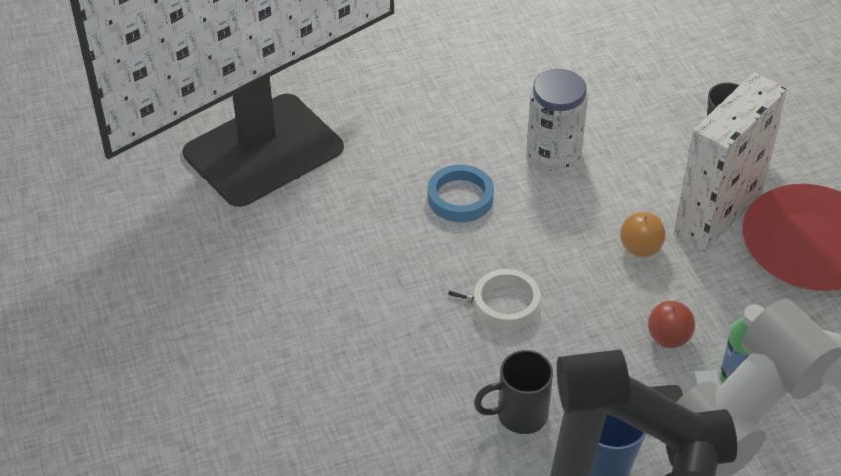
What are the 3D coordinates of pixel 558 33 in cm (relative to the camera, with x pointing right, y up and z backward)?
(23.9, 35.4, -263.1)

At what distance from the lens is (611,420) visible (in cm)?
202.6

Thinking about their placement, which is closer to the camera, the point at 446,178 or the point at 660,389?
the point at 660,389

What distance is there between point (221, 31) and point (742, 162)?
2.563 ft

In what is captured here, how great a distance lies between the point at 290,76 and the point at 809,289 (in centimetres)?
92.3

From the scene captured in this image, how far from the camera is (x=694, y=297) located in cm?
224.3

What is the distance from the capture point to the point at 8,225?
92.08 inches

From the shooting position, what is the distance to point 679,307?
2151mm

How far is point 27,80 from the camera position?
100.54 inches

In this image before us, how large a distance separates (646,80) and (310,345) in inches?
30.38

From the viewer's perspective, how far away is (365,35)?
8.623 ft

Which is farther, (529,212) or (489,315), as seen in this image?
(529,212)

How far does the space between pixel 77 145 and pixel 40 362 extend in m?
0.435

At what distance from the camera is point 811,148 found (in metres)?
2.446

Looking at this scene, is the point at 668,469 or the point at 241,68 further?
the point at 241,68

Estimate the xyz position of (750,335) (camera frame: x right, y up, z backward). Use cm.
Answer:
(39.9, -11.8, -184.3)

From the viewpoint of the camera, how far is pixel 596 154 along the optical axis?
95.98 inches
